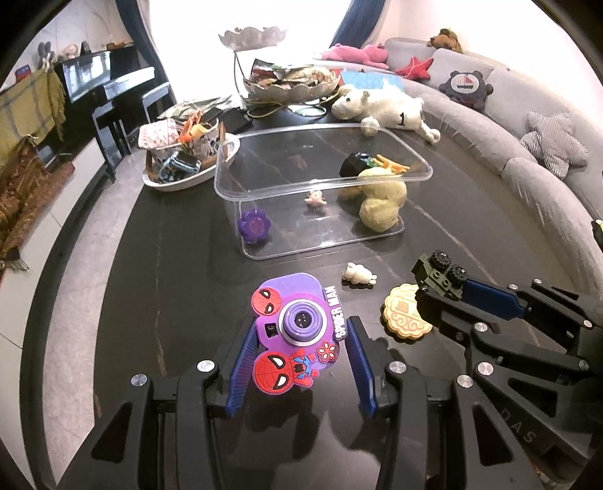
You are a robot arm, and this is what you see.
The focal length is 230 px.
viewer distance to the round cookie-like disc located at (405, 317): 20.0 centimetres
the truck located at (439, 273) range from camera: 12.9 centimetres
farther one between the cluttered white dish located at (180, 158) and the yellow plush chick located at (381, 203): the cluttered white dish
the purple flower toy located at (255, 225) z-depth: 26.3 centimetres
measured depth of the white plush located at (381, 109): 50.5 centimetres
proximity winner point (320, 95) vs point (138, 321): point (138, 321)
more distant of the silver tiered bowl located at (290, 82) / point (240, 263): the silver tiered bowl located at (290, 82)
